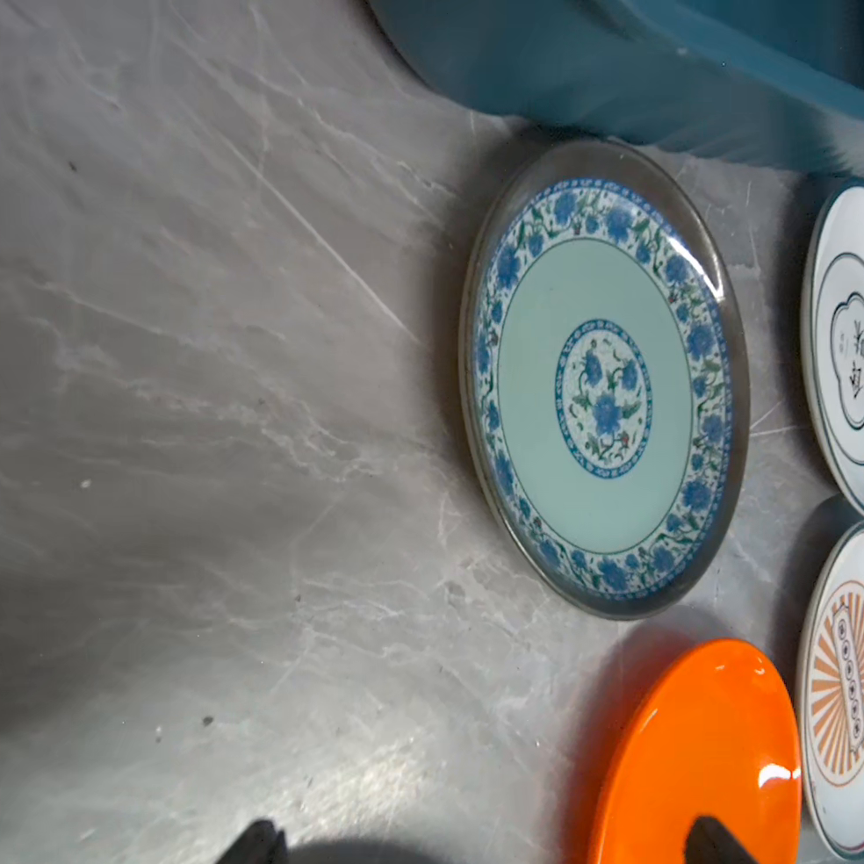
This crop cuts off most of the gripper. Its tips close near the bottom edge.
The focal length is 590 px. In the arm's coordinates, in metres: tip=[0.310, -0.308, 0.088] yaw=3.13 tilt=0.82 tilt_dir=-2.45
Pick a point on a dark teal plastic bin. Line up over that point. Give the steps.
Dark teal plastic bin: pixel (814, 85)
Spot straight below the gripper: (299, 738)
Error right in the image ≈ 0.117 m
Error up in the image ≈ 0.167 m
Image right, in the arm's axes = (cos(yaw), sin(yaw)) = (cos(3.13), sin(3.13)) = (-1.000, 0.012)
Image up, in the arm's axes = (-sin(yaw), cos(yaw)) = (-0.012, -1.000)
Move = error right × image right + error up × image up = 0.117 × (-1.000, 0.012) + 0.167 × (-0.012, -1.000) = (-0.119, -0.166) m
Goal = tip + move = (0.310, -0.308) + (-0.119, -0.166) = (0.191, -0.474) m
Length of the move = √((-0.119)² + (-0.166)²) = 0.204 m
Already lined up (within 0.02 m)? 0.204 ≥ 0.02, so no
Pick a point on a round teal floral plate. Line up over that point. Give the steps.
Round teal floral plate: pixel (603, 349)
Spot straight below the gripper: (299, 738)
Error right in the image ≈ 0.113 m
Error up in the image ≈ 0.113 m
Image right, in the arm's axes = (cos(yaw), sin(yaw)) = (cos(3.13), sin(3.13)) = (-1.000, 0.012)
Image up, in the arm's axes = (-sin(yaw), cos(yaw)) = (-0.012, -1.000)
Move = error right × image right + error up × image up = 0.113 × (-1.000, 0.012) + 0.113 × (-0.012, -1.000) = (-0.114, -0.112) m
Goal = tip + move = (0.310, -0.308) + (-0.114, -0.112) = (0.196, -0.420) m
Length of the move = √((-0.114)² + (-0.112)²) = 0.160 m
Already lined up (within 0.02 m)? 0.160 ≥ 0.02, so no
